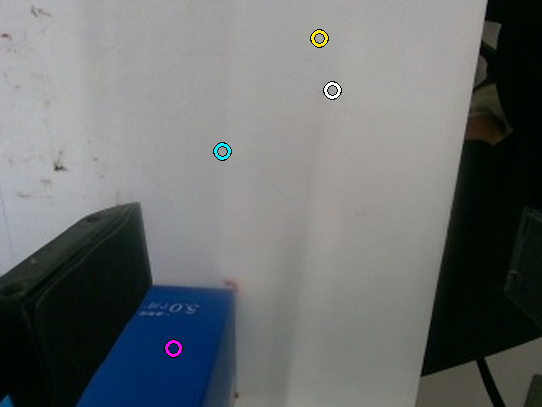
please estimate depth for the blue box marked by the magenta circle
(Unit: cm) 19.5 cm.
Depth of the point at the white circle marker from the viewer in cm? 22.1 cm.
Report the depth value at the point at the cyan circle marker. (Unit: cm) 23.4 cm.
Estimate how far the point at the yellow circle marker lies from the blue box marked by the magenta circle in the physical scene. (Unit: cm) 19.1 cm.
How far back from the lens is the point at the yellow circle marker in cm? 21.4 cm.
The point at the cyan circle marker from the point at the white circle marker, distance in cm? 7.8 cm.
